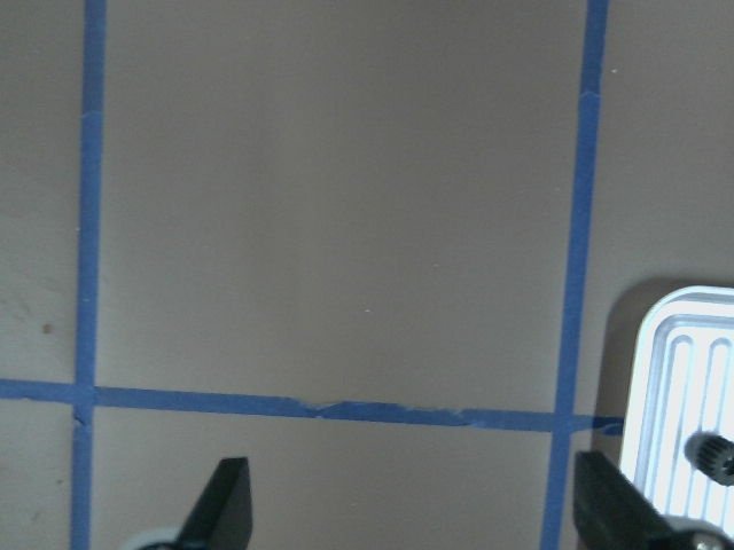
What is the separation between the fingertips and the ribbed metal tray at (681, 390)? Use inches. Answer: About 7 inches.
